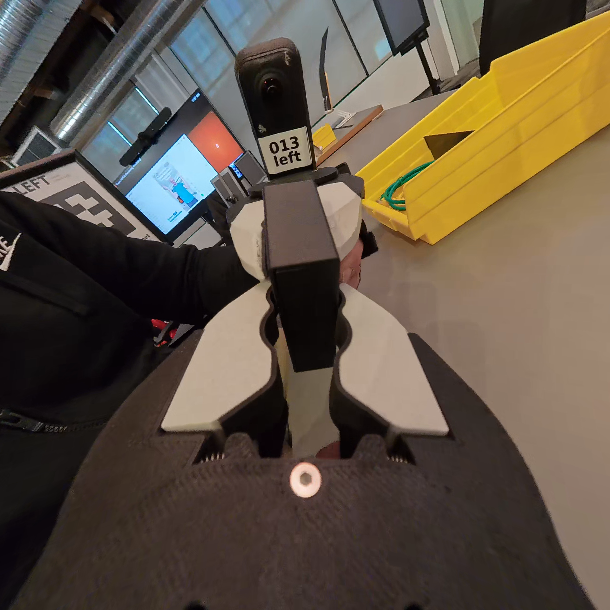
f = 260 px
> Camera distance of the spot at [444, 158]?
around 11.6 in
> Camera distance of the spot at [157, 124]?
around 116.2 in
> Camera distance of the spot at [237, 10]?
around 141.2 in
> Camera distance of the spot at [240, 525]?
around 1.7 in
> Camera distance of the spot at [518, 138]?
around 11.7 in
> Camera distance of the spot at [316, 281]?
around 3.8 in
